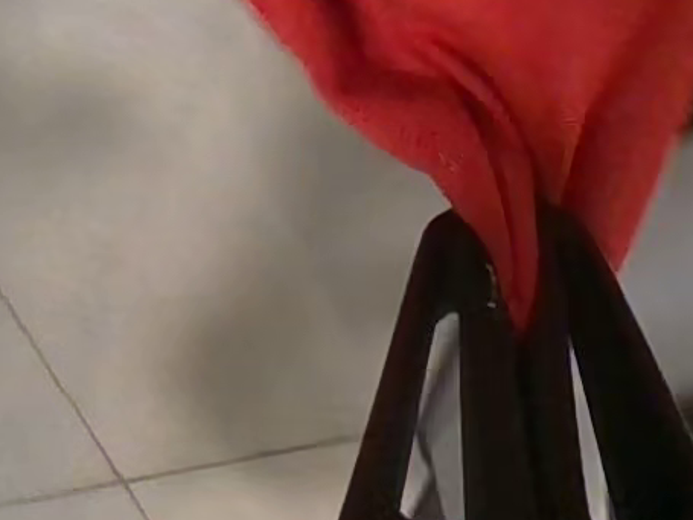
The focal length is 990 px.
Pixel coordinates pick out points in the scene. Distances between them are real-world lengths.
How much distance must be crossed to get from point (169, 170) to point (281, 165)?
93mm

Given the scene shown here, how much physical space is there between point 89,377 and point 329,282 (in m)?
0.28

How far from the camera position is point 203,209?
0.74 meters

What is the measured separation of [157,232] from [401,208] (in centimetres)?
20.7

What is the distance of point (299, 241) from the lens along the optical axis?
2.354 feet

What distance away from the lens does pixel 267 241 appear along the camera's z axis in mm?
729

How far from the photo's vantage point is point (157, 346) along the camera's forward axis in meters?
0.83

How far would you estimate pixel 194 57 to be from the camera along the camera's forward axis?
0.68m

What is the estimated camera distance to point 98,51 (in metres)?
0.71

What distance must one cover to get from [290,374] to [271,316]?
0.05 metres

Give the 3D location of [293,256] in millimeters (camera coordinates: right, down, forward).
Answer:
(-39, -3, 727)

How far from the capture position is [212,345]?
2.632ft

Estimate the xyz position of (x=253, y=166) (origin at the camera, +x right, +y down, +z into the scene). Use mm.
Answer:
(-65, -66, 704)

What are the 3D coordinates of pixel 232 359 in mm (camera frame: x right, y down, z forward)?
(-92, 79, 800)

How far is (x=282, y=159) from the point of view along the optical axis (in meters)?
0.69

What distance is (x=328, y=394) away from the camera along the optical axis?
774mm
